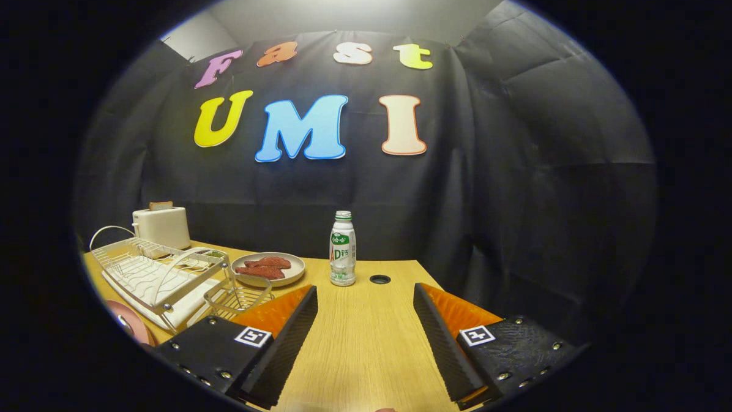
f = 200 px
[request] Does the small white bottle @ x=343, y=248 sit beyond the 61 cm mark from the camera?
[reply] no
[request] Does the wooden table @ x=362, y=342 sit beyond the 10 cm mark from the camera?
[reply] yes
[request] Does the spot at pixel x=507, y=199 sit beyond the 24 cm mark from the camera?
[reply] yes
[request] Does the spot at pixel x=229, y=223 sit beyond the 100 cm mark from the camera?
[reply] no
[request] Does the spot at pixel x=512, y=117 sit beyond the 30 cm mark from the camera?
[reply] yes
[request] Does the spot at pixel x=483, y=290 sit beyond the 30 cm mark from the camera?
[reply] yes
